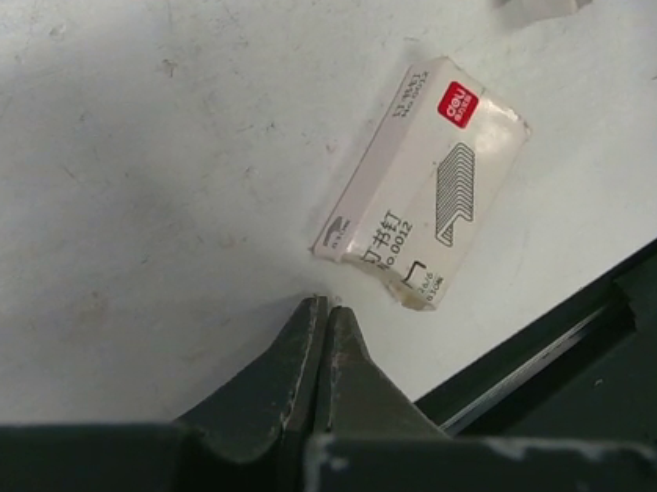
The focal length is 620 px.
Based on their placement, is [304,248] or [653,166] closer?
[304,248]

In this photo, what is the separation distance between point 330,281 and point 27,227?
6.8 centimetres

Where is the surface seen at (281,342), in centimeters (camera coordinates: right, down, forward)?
(-0.8, 1.8, 11.3)

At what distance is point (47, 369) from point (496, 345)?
12.5 centimetres

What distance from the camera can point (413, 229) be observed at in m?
0.139

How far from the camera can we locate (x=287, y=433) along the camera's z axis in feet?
0.242

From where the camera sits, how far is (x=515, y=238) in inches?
7.08

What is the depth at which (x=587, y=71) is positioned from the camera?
0.588 ft

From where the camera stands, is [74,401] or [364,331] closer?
[74,401]

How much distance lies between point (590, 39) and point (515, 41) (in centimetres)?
3.0

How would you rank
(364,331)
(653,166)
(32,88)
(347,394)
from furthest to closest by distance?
(653,166) → (364,331) → (32,88) → (347,394)

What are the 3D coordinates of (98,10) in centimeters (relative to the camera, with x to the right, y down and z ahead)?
(-4.3, -4.4, 11.5)

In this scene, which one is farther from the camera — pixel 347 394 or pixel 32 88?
pixel 32 88

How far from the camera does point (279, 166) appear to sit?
140 mm

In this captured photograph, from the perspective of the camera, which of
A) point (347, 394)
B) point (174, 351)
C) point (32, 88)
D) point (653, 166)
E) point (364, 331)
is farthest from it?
point (653, 166)

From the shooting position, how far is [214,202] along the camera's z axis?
0.440 ft

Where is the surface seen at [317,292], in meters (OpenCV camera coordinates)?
(-0.003, 0.011, 0.151)

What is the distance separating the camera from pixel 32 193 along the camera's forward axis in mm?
117

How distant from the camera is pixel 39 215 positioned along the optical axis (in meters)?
0.118

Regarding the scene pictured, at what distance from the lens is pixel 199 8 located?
0.124 meters

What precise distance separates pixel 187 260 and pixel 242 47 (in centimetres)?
4.7

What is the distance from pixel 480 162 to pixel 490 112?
1.2cm

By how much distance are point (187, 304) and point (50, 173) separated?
0.128 feet
